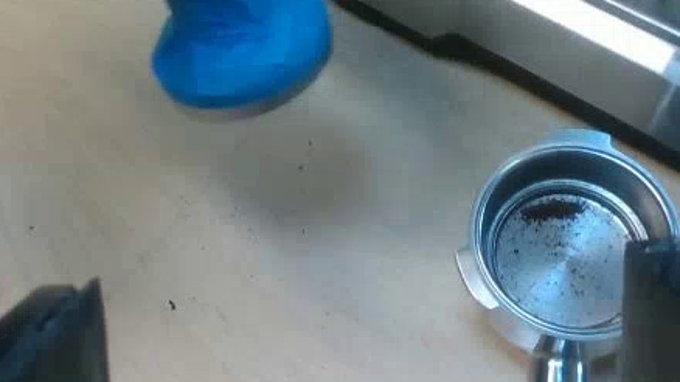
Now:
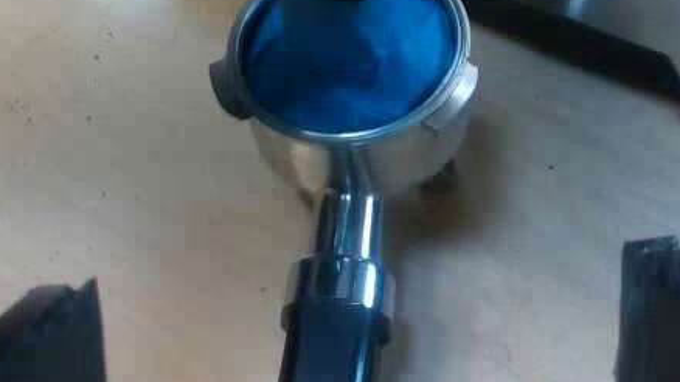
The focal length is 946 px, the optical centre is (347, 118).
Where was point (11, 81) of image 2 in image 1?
[226, 186]
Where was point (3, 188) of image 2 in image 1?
[236, 299]
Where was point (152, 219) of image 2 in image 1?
[374, 342]
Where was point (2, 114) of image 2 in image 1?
[222, 220]
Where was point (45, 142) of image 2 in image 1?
[267, 253]
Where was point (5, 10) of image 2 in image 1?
hidden
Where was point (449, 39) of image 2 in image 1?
out of view
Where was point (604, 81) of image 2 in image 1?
out of view
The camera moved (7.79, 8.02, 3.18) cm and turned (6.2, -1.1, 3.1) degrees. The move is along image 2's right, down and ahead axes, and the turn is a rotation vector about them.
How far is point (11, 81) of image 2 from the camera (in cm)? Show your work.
In image 1: (226, 186)
Lens distortion: small
With the camera's turn undone = (226, 186) rotated by (-6.2, 1.1, -3.1) degrees = (250, 296)
Parallax in x = 250 - 11 = 239 px
Pixels from centre = 250 - 347 = -97 px
Depth = (focal length * move right - pixels from centre * move ahead) / parallax = (946 * 7.79 - (-97) * 3.18) / 239 = (7369.34 - (-308.46)) / 239 = 7677.8 / 239 = 32.1 cm
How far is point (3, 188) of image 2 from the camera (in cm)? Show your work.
In image 1: (236, 299)
Lens distortion: small
With the camera's turn undone = (236, 299) rotated by (-6.2, 1.1, -3.1) degrees = (265, 413)
Parallax in x = 265 - 3 = 262 px
Pixels from centre = 265 - 347 = -82 px
Depth = (focal length * move right - pixels from centre * move ahead) / parallax = (946 * 7.79 - (-82) * 3.18) / 262 = (7369.34 - (-260.76)) / 262 = 7630.1 / 262 = 29.1 cm
